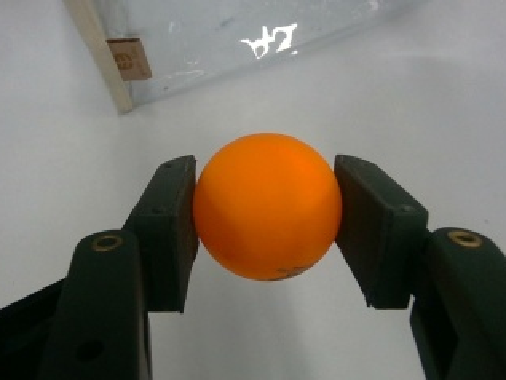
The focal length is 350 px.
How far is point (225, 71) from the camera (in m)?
0.232
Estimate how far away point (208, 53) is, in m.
0.236
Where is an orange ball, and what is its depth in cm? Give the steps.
Position in the image: (267, 201)
Edges: (215, 154), (318, 257)
Span in pixels = √((318 − 215)² + (257 − 154)²) = 146 px
True span ≈ 4.0 cm
Distance from the camera = focal length × true span / span in pixels = 350 × 4.0 / 146 = 9.6 cm
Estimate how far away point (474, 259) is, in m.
0.065
